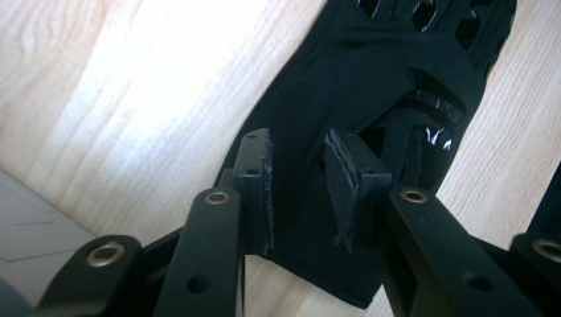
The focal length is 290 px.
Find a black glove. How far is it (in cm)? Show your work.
Pixel: (383, 75)
Opposite edges: (284, 66), (449, 163)
Apparent span = sqrt((449 - 284)^2 + (163 - 66)^2) = 191 px
Physical span ≈ 10.0 cm
Depth = focal length * physical span / apparent span = 290 * 10.0 / 191 = 15.2 cm
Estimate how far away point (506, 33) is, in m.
0.157
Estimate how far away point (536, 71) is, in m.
0.166
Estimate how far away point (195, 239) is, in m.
0.062
